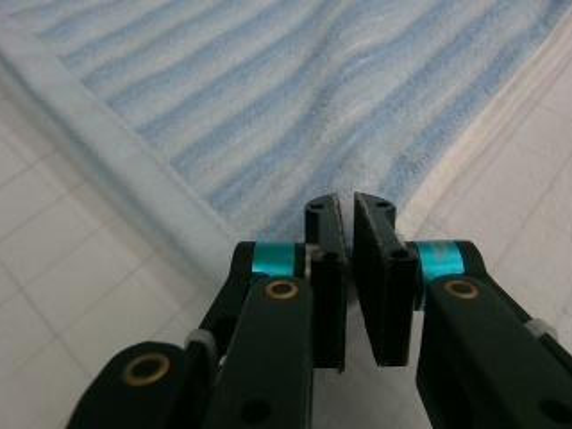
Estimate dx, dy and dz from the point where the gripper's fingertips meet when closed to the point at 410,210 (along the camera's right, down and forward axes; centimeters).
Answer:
(2.5, -0.8, 0.9)

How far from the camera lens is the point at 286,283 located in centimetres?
7.1

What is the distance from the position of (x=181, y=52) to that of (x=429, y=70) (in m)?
0.102

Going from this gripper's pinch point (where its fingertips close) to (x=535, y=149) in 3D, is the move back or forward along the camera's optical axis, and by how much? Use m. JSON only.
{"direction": "forward", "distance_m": 0.019}

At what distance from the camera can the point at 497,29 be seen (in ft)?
0.541

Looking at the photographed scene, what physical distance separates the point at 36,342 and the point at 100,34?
0.432 ft

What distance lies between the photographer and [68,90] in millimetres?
156

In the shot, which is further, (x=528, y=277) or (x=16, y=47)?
(x=16, y=47)

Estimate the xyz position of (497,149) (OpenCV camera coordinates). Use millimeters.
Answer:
(74, -23, 131)

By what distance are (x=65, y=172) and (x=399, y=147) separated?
114mm

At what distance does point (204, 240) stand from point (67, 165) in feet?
0.193

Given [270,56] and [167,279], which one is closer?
[167,279]

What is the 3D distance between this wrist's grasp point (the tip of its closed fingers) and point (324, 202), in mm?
18

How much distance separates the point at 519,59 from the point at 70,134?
0.178 m

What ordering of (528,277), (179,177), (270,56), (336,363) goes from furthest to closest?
(270,56) → (179,177) → (528,277) → (336,363)

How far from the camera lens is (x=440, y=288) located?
67 mm

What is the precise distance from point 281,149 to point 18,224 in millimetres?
87

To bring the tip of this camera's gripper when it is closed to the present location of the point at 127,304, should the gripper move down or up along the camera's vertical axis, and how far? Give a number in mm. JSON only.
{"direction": "down", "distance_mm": 19}

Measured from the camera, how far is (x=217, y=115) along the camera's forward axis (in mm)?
144

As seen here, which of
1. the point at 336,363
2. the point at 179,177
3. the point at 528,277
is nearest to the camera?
the point at 336,363

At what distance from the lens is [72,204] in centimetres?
12.8

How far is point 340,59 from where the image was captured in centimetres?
15.8

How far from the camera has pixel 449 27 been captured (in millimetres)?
167

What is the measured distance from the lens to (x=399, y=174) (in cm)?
12.7

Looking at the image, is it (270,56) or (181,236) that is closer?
(181,236)

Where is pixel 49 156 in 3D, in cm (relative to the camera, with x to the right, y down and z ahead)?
(-8.2, -2.0, 13.9)

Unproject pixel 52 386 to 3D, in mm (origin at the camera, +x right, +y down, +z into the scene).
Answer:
(-58, 43, 100)
